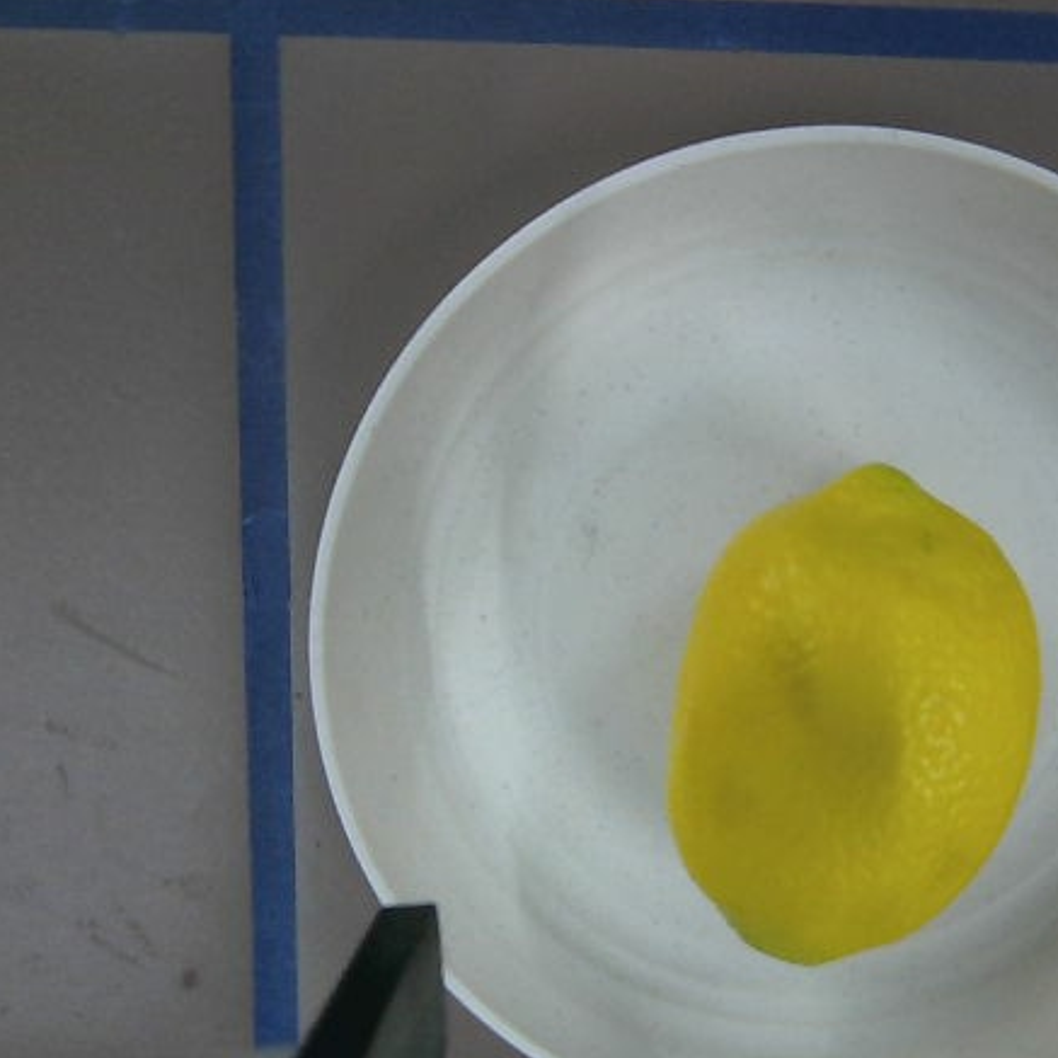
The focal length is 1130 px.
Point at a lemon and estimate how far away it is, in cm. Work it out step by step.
Pixel: (863, 681)
Edges: (793, 959), (913, 482)
Size in the image = √((913 − 793)² + (959 − 482)²) = 492 px
Actual size ≈ 8.4 cm
Distance from the camera = focal length × actual size / size in the image = 1130 × 8.4 / 492 = 19.3 cm
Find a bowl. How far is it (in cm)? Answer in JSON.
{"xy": [761, 313], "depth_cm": 22.8}
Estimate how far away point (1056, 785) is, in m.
0.24
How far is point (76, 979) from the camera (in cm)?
25.0
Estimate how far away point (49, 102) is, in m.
0.23
